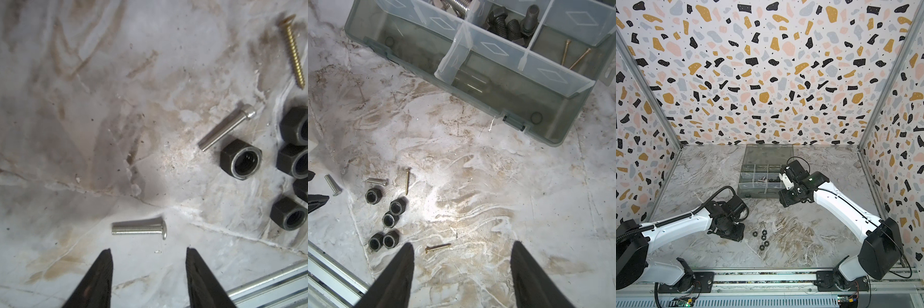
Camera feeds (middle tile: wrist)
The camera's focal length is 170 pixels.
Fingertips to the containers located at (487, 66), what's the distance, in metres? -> 0.220 m
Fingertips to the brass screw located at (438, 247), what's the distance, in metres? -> 0.186 m
